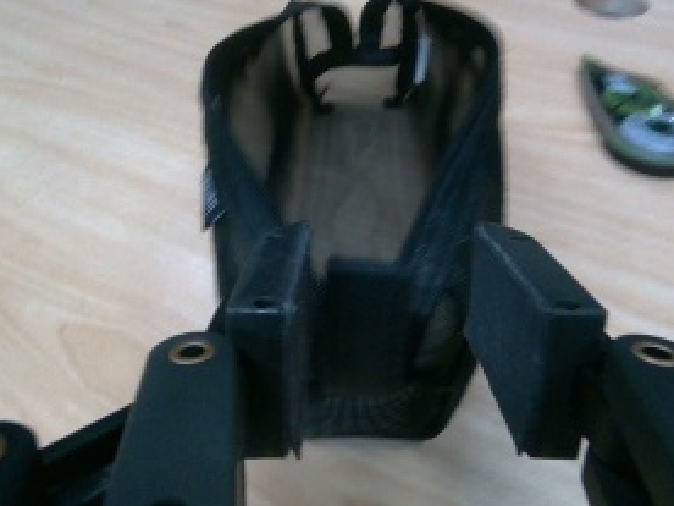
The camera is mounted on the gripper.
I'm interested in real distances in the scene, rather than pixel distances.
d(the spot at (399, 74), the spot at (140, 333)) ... 0.18 meters
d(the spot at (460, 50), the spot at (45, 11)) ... 0.37 meters
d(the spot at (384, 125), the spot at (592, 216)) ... 0.11 meters
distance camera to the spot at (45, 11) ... 0.42 meters
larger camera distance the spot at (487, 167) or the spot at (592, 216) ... the spot at (592, 216)
